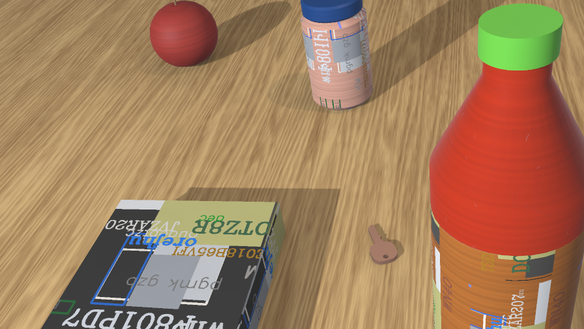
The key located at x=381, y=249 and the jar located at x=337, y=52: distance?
about 20.5 centimeters
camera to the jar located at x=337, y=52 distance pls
about 57.2 centimeters
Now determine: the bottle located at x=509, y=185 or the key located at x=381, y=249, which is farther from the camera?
the key
